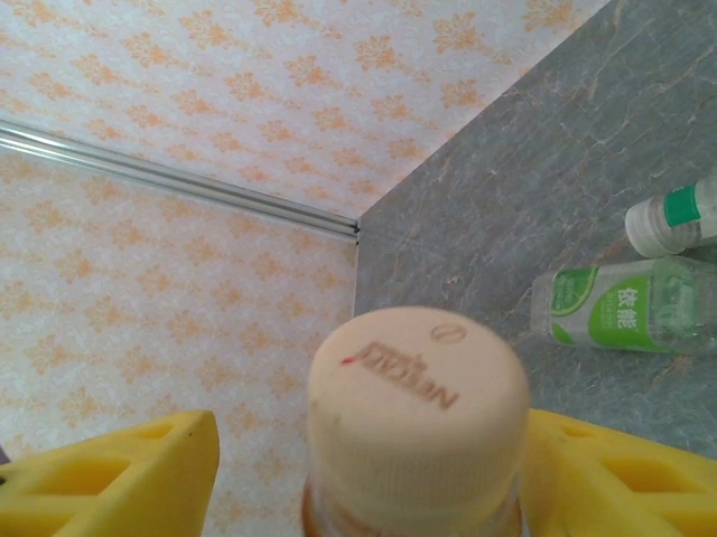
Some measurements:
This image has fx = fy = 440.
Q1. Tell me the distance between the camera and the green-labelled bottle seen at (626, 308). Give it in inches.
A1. 10.9

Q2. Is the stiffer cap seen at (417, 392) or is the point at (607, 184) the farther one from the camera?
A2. point at (607, 184)

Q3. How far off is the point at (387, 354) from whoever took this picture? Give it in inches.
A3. 2.7

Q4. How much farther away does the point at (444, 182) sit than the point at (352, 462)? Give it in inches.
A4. 21.8

